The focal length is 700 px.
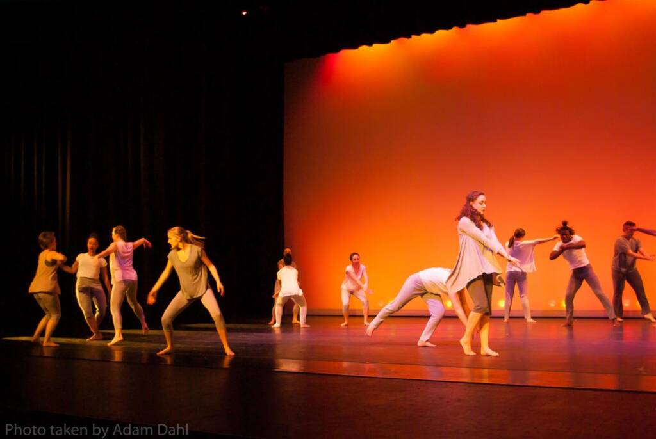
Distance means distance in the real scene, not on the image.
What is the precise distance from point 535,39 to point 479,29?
3.75 ft

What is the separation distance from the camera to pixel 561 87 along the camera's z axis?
1348 cm

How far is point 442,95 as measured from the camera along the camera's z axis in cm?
1452

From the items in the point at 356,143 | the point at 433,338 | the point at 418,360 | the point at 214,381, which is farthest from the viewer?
the point at 356,143

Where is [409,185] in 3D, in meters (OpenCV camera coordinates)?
(1.73, -0.71, 14.83)

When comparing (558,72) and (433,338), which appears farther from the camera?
(558,72)

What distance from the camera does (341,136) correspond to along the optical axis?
15672 millimetres

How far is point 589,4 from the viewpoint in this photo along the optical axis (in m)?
13.2

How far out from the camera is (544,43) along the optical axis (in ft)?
44.5

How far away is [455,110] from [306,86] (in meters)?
3.68

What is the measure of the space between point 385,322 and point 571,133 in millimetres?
5070

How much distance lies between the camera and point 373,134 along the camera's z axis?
15266 millimetres

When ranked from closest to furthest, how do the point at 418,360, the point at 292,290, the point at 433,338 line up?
the point at 418,360 → the point at 433,338 → the point at 292,290

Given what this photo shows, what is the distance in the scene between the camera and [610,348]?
7809 millimetres

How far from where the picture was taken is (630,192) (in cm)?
1288

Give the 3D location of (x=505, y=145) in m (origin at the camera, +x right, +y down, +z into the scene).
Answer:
(3.53, -1.47, 13.95)

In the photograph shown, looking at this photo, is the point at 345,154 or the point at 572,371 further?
the point at 345,154

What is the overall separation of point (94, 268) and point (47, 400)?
211 inches

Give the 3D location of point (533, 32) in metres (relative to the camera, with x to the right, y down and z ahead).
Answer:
(4.01, -3.64, 13.66)

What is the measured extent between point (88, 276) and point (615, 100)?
982cm

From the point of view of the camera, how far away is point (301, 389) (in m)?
5.38

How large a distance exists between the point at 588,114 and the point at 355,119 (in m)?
4.88
